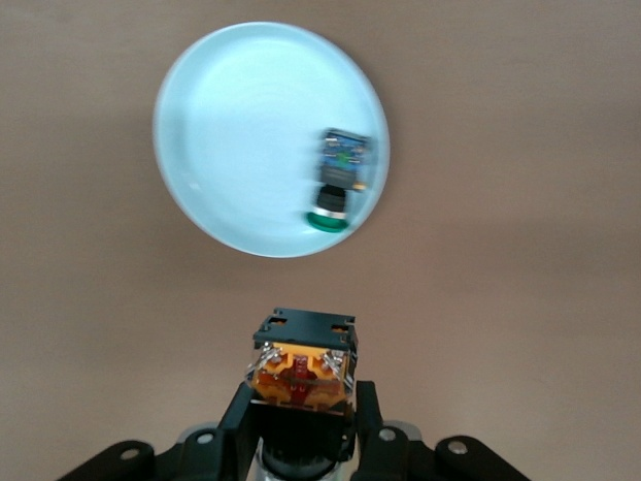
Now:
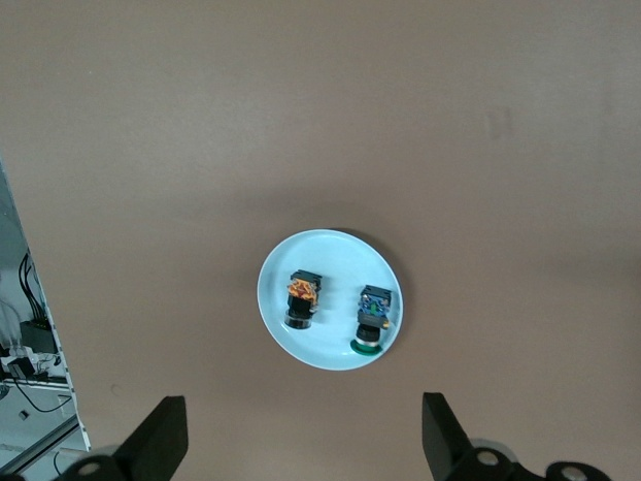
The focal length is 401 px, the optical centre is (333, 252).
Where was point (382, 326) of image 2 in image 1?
[352, 187]
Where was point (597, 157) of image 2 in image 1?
out of view
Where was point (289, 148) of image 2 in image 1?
out of view
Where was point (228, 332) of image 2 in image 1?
[118, 214]
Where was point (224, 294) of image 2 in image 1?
[104, 152]
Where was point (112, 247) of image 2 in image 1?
out of view
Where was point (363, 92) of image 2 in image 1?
out of view
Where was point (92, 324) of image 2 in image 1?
out of view
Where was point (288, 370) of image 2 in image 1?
[213, 264]
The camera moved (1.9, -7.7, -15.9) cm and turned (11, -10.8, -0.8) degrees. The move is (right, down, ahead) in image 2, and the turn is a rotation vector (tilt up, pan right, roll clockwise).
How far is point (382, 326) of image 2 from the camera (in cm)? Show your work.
Same point in image 1: (352, 187)
Lens distortion: small
Corrected for the turn = (352, 187) rotated by (-11, 10.8, 0.8) degrees = (429, 265)
Disparity in y = 265 − 326 = -61 px
Pixels from centre = 265 − 252 = 13 px
Depth = (focal length × move down − pixels from centre × move ahead) / disparity = (401 × (-7.7) − 13 × (-15.9)) / (-61) = (-3087.7 − (-206.7)) / (-61) = -2881 / (-61) = 47.2 cm
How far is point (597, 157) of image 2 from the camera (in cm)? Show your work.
Same point in image 1: out of view, so can't triangulate
Estimated depth ≈ 39.2 cm
